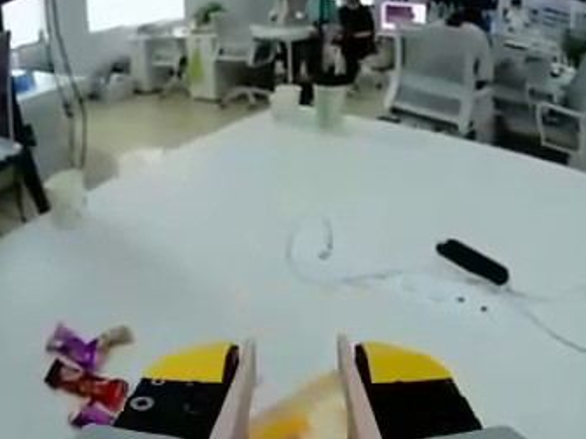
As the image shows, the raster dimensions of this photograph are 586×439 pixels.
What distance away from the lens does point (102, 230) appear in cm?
56.1

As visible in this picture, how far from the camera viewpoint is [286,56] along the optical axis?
11.638ft

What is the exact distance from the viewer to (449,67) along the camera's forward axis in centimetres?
166.9

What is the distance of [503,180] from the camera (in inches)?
27.18

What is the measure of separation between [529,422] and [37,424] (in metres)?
0.493

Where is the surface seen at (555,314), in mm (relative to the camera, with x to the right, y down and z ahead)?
(339, 137, 385)

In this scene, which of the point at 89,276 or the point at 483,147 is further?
the point at 483,147

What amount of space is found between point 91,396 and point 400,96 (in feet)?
6.428

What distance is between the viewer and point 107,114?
12.067ft

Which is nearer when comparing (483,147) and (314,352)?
(314,352)

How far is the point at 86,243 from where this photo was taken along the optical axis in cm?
53.4

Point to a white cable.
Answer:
(381, 276)

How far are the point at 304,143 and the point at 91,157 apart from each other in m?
2.572

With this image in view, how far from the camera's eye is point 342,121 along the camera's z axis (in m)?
0.901

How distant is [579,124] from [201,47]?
11.576ft

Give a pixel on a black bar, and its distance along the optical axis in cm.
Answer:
(471,260), 47.7 cm

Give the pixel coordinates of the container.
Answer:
(288,401)

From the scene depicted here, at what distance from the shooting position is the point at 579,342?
33.9 centimetres

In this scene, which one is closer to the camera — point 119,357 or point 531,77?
point 119,357

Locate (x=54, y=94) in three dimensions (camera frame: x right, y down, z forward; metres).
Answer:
(-1.377, -0.670, 1.713)
